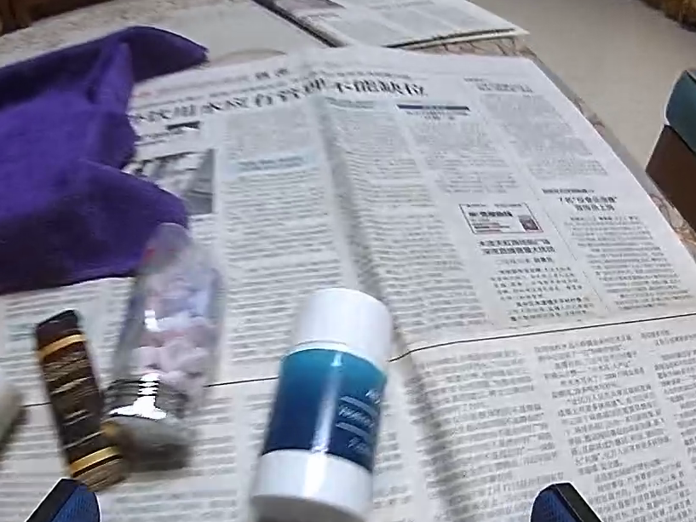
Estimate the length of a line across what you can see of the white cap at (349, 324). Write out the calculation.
Actual span ≈ 3.2 cm
Opposite edges: (299, 313), (390, 333)
Span in pixels = √((390 − 299)² + (333 − 313)²) = 93 px
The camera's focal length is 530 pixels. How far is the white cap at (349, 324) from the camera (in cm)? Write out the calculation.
Depth = focal length × actual span ÷ span in pixels = 530 × 3.2 ÷ 93 = 18.2 cm
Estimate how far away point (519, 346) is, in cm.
20.2
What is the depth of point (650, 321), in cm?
20.8
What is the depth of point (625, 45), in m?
1.46
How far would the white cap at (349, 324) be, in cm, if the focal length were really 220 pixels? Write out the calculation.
Depth = focal length × actual span ÷ span in pixels = 220 × 3.2 ÷ 93 = 7.6 cm
